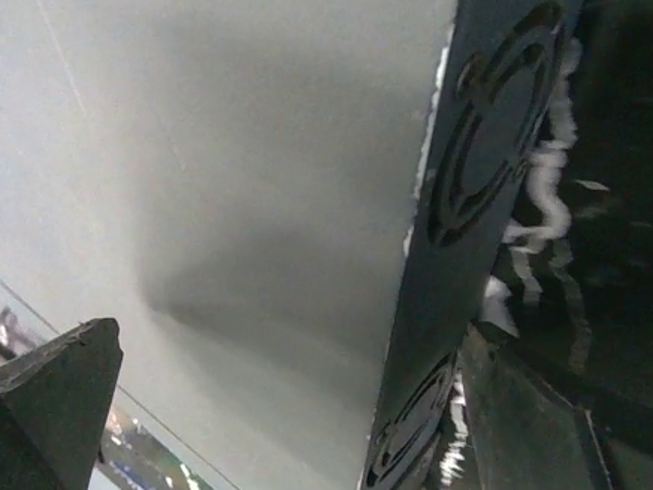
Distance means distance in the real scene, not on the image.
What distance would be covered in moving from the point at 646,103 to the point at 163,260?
0.326ft

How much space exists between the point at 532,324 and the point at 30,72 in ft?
0.396

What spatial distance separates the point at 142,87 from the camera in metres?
0.113

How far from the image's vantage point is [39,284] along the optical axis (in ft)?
0.704

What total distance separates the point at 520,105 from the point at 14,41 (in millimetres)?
104

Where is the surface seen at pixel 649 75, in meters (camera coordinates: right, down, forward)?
(0.048, -0.025, 0.097)

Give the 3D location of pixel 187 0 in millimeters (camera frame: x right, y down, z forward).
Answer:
(-20, -36, 95)

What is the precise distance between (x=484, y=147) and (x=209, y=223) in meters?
0.054

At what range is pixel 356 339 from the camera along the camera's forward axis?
113 millimetres

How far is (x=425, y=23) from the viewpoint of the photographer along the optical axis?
0.240ft

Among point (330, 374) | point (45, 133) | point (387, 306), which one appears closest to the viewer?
point (387, 306)

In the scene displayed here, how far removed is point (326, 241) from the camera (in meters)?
0.103

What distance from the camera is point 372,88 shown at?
0.082 metres

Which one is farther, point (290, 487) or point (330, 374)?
point (290, 487)

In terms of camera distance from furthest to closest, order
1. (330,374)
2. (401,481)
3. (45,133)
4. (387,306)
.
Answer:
(401,481), (45,133), (330,374), (387,306)

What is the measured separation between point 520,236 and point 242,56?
67mm

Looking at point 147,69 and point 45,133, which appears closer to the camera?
point 147,69

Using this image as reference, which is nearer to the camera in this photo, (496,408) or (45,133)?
(496,408)

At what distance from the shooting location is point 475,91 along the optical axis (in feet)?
0.276

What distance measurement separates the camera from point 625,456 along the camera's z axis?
0.072m

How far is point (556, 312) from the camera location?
13.4 cm

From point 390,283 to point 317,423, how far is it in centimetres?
5.2

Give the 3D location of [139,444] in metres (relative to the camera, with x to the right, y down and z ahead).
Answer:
(-0.129, 0.138, 0.443)
